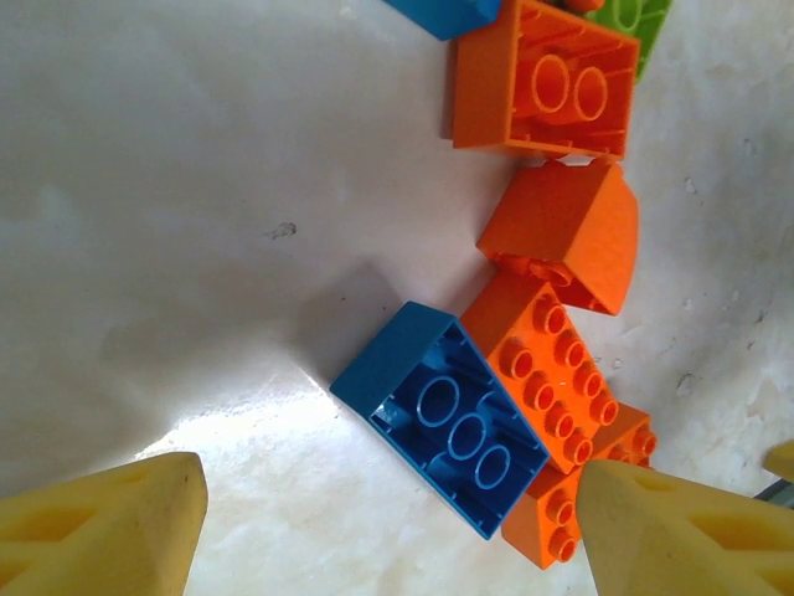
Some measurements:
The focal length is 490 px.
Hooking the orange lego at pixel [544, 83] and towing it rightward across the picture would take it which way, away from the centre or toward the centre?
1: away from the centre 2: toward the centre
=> 1
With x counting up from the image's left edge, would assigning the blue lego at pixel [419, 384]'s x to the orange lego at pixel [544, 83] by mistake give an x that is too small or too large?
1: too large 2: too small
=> 2
